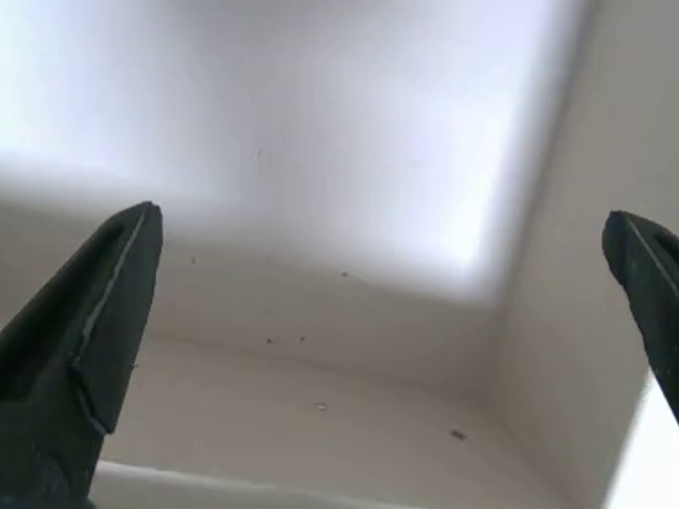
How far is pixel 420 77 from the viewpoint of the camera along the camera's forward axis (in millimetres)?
341

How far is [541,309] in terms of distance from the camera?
30.9 centimetres

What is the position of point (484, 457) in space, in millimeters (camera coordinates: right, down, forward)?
(68, 96, 276)

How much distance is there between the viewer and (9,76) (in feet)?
1.028

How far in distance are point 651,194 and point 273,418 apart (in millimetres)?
191

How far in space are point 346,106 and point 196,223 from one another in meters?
0.111

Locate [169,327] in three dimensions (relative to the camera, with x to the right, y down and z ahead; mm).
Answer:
(-99, 42, 341)

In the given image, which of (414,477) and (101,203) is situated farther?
(101,203)

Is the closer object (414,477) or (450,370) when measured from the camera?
(414,477)

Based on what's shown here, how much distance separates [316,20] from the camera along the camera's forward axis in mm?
331

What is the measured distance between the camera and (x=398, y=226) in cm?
35.5

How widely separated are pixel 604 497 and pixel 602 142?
6.44 inches

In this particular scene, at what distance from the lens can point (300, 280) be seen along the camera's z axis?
350 millimetres

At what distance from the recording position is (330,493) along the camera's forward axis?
217mm

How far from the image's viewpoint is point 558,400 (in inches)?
10.87

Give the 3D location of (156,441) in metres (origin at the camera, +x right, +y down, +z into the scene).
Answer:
(-0.069, 0.070, 0.222)

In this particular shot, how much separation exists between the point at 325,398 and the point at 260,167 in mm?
137

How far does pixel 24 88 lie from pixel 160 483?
9.09 inches

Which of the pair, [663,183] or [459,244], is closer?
[663,183]

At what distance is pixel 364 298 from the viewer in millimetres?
355

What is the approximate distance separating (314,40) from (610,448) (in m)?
0.256
